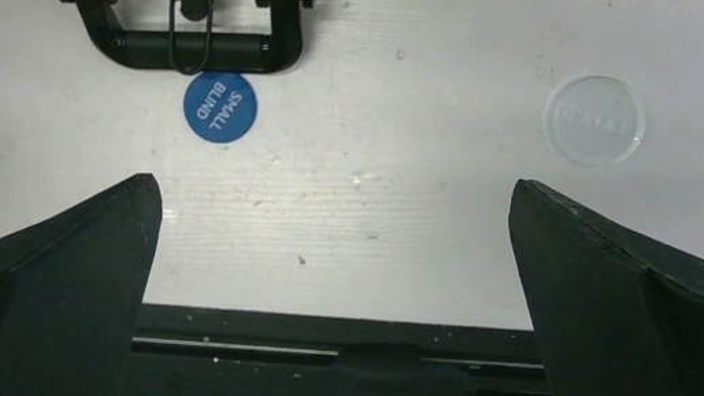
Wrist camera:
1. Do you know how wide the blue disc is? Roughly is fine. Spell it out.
Two inches.
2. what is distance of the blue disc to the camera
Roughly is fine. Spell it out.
Fifteen inches.
